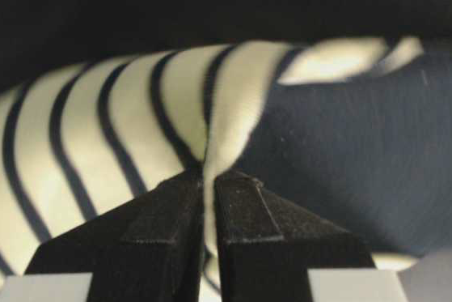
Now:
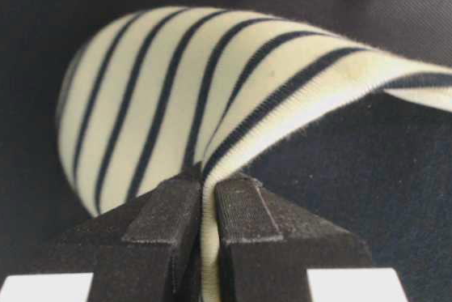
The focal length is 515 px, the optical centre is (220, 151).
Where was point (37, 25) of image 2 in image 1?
out of view
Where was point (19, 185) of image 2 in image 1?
out of view
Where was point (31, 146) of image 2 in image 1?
out of view
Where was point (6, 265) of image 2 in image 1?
out of view
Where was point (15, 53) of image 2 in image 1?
out of view
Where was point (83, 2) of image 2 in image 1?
out of view
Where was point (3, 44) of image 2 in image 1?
out of view
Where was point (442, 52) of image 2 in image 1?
out of view
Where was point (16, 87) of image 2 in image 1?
out of view
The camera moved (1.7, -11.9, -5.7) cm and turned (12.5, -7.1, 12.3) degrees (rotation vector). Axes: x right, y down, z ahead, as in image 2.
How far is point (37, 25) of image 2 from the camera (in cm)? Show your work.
Match in image 1: out of view, so can't triangulate
Estimated depth ≈ 23.5 cm
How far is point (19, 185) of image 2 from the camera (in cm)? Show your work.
Match in image 1: out of view, so can't triangulate
Estimated depth ≈ 24.9 cm
